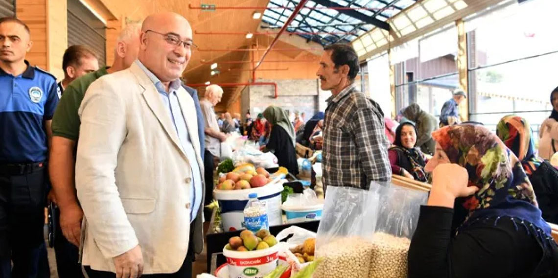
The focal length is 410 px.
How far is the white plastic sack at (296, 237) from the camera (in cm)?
190.5
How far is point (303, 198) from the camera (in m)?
2.592
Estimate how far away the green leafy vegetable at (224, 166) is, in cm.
393.9
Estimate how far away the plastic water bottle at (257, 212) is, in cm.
187.4
